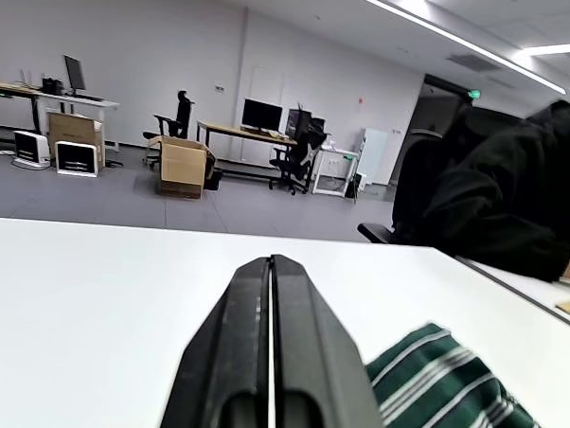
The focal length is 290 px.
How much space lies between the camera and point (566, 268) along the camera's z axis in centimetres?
58.3

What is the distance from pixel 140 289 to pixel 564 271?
0.778 meters

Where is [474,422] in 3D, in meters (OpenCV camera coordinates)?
(0.119, 0.131, 0.175)

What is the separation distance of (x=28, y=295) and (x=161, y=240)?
0.151 metres

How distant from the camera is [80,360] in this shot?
0.194 metres

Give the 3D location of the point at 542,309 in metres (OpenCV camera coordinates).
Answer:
(0.408, 0.151, 0.452)

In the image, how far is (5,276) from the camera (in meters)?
0.254

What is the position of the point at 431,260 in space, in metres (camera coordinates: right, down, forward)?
(0.273, 0.088, 0.538)

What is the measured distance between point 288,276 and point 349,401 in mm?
34

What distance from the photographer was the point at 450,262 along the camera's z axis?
54.8cm

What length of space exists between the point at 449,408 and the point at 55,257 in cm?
37.3

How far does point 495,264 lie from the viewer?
61.9cm

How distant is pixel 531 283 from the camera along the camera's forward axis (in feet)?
1.789

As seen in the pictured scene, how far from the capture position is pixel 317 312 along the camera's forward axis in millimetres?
67

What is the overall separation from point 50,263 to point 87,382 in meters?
0.160

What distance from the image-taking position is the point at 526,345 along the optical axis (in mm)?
341

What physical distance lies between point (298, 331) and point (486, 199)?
0.733m

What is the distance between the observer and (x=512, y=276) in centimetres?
55.4
